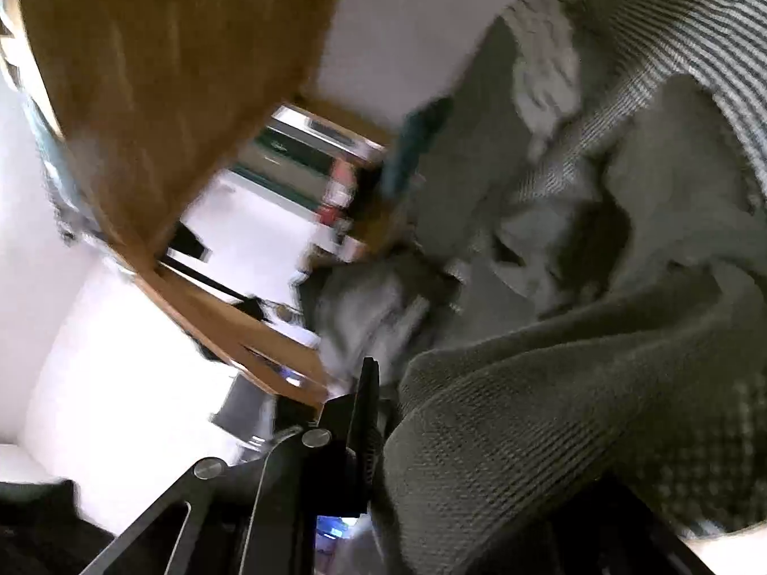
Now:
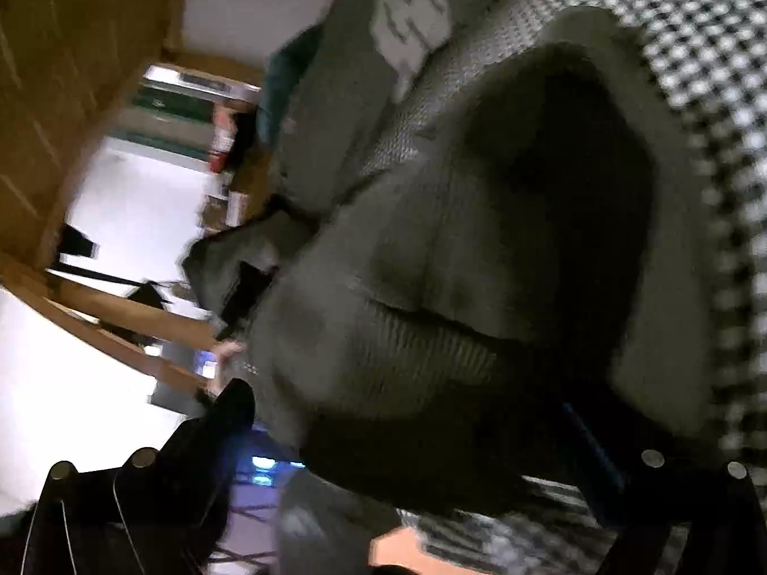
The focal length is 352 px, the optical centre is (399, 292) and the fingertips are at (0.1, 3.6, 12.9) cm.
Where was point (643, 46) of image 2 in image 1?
[719, 103]
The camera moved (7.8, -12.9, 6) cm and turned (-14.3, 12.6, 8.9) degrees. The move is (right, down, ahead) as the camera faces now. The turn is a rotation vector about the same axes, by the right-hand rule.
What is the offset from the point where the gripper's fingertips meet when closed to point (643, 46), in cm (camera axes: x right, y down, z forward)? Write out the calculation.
Same point in image 1: (719, 103)
Lens distortion: too large to triangulate
Estimated depth ≈ 11.8 cm
Right of the camera ≈ 13.2 cm
Down from the camera ≈ -13.2 cm
Offset = (right, down, depth) - fingertips = (13.2, -13.2, 11.8) - (0.1, 3.6, 12.9) = (13.1, -16.8, -1.1) cm
Is that point where the fingertips would close? no
